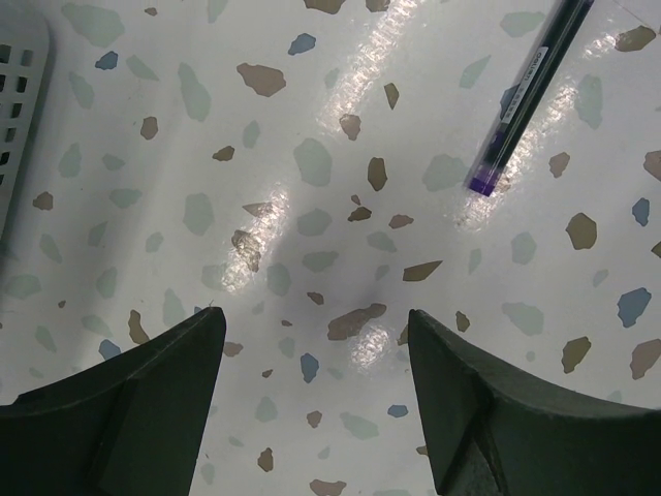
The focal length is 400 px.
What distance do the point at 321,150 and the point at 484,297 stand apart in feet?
0.321

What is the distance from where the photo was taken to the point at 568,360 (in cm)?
18.5

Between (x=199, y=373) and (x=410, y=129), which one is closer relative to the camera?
(x=199, y=373)

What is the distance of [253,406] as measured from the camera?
0.680ft

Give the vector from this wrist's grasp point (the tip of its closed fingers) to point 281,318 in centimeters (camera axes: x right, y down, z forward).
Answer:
(-1.9, 0.8, 4.6)

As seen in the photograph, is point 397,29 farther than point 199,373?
Yes

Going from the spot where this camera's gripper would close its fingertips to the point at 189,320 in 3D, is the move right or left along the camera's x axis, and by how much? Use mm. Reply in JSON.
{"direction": "left", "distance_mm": 38}

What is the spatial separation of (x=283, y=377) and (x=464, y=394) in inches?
5.13

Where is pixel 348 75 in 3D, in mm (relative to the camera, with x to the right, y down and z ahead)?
(5, -72, 165)

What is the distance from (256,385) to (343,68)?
0.155 meters

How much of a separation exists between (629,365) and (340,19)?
198 millimetres

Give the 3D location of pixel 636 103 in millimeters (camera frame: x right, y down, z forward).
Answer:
(118, -58, 157)

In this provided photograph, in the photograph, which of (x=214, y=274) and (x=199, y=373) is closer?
(x=199, y=373)

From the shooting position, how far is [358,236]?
180 millimetres

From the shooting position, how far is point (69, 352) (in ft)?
0.689

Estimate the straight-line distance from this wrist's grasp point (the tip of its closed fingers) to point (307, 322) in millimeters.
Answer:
46

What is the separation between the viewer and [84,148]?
0.598 ft

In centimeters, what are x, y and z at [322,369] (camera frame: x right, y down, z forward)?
(-0.7, 5.8, 19.8)

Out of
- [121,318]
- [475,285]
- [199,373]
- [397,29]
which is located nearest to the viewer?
[199,373]

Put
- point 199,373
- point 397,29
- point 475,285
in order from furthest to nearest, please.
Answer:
point 475,285, point 397,29, point 199,373

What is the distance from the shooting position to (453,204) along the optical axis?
0.173 m

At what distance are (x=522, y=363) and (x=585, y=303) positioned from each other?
3.9 centimetres

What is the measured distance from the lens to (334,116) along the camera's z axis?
169 millimetres

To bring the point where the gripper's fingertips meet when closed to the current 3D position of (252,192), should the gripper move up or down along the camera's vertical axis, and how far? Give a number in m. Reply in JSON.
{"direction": "up", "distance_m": 0.051}

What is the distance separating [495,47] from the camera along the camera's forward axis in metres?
0.157

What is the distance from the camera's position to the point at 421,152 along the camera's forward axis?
0.555 feet

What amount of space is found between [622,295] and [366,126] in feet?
0.441
